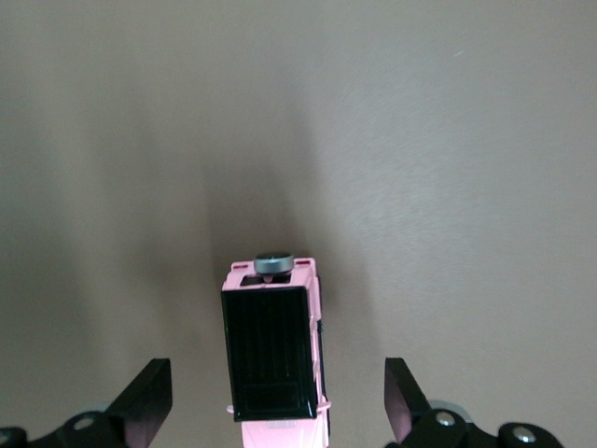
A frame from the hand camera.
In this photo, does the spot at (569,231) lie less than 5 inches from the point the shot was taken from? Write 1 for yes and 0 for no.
0
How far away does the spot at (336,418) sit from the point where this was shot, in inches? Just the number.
9.2
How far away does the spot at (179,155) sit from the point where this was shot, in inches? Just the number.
8.6
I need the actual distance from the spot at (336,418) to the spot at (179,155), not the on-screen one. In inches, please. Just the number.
7.7
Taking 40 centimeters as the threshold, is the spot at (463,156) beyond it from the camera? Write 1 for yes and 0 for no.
0
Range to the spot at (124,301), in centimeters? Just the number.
23.2
